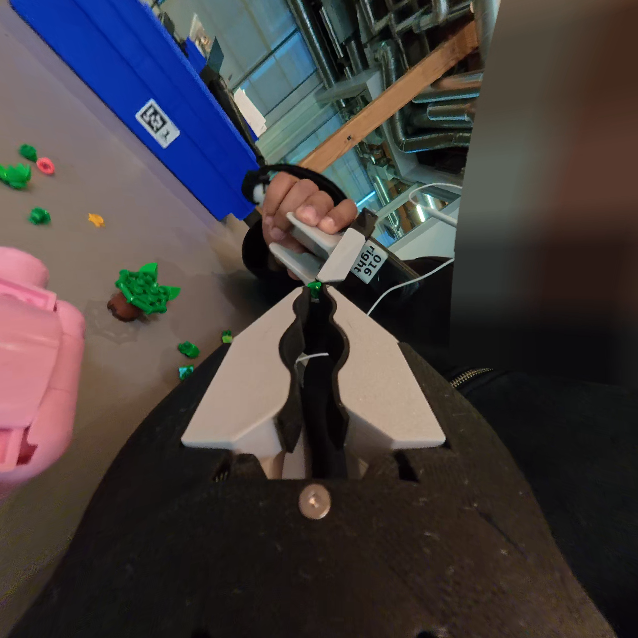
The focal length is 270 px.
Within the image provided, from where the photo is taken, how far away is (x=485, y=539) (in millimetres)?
45

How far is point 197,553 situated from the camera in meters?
0.044

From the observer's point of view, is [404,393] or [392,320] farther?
[392,320]

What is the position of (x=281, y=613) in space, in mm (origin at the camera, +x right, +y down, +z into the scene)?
(-5, 42, 38)

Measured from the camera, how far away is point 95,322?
0.448ft

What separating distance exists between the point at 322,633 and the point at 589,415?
0.800ft

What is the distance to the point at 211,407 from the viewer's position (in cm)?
7.2

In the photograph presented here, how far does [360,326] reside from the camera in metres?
0.105

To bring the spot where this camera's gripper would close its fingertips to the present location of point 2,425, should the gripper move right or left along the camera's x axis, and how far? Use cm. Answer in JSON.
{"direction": "left", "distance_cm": 6.0}

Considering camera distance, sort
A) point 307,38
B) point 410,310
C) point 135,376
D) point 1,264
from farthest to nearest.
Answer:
point 307,38 → point 410,310 → point 135,376 → point 1,264

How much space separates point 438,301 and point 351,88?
4758 millimetres

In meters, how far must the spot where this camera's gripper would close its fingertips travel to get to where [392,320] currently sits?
0.186

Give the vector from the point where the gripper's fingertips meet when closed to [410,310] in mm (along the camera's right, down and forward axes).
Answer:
(107, 4, 161)

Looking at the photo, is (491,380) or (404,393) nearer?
(404,393)

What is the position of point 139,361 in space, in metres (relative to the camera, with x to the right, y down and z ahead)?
(-0.098, 0.023, 0.146)

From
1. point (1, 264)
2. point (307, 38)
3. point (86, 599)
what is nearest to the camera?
point (86, 599)

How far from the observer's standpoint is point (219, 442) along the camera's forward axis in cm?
6.4

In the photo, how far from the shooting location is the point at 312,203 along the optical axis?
0.195m

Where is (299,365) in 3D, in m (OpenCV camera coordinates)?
(-0.024, 0.057, 0.331)

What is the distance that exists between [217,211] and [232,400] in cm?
41.3

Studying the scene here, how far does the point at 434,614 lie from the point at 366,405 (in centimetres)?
4.0

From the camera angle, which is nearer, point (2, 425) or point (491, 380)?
point (2, 425)

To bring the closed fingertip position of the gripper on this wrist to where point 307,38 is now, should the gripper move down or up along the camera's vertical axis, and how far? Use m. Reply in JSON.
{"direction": "up", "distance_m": 4.690}

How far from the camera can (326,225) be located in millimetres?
195

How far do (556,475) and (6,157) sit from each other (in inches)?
14.91

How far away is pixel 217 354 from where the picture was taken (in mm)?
90

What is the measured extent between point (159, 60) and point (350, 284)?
0.336 meters
